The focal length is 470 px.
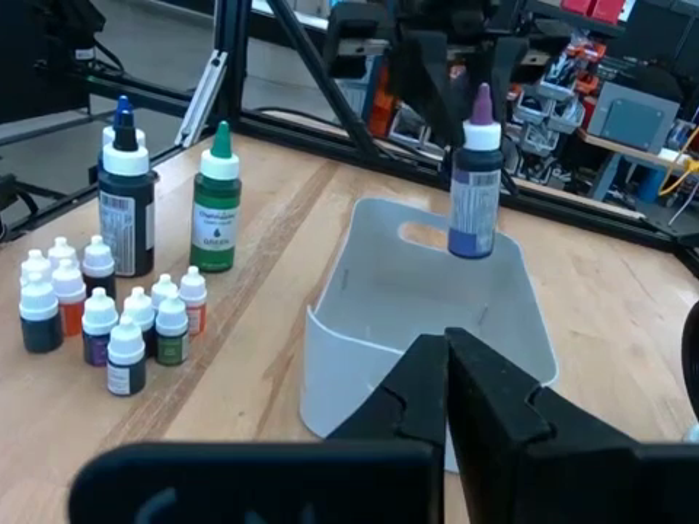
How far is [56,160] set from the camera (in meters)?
2.42

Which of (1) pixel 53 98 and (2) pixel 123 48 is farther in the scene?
(2) pixel 123 48

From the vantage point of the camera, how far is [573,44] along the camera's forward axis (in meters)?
1.93

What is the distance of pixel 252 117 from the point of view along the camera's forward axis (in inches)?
29.30

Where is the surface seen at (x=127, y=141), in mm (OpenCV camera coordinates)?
(-148, -80, 332)

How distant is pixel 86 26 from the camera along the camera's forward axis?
711 millimetres

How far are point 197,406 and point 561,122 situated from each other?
83.96 inches

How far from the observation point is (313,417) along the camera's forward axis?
0.867ft

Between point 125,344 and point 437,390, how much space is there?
23.5 centimetres

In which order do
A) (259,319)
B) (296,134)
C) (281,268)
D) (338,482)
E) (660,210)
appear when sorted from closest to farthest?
(338,482), (259,319), (281,268), (296,134), (660,210)

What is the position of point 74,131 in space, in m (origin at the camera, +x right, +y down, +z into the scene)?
(-1.535, -0.734, 2.814)

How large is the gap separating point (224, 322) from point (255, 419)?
0.09 meters

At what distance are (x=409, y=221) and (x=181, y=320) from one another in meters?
0.20

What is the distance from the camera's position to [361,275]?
0.42m

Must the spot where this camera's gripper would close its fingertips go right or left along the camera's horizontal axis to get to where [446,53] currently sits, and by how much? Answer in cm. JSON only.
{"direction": "right", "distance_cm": 4.4}

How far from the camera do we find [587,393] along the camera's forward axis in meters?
0.36

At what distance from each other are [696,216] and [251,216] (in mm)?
4202

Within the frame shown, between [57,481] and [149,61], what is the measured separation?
363.0 cm

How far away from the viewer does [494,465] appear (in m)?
0.07

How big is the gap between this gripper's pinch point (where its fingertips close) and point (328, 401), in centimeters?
15.8

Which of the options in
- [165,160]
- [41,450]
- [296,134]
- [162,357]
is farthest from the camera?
[296,134]

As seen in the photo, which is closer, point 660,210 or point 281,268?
point 281,268

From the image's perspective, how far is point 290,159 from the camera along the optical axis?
67.9 cm

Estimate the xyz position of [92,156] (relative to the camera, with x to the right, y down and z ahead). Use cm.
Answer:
(-131.1, -54.2, 256.0)

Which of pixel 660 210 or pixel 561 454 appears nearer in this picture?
pixel 561 454

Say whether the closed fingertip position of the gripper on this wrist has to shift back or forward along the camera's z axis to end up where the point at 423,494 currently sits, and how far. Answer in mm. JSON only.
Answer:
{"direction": "back", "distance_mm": 72}

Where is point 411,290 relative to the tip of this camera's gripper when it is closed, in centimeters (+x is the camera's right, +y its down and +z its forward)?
(3.5, 0.7, 31.6)
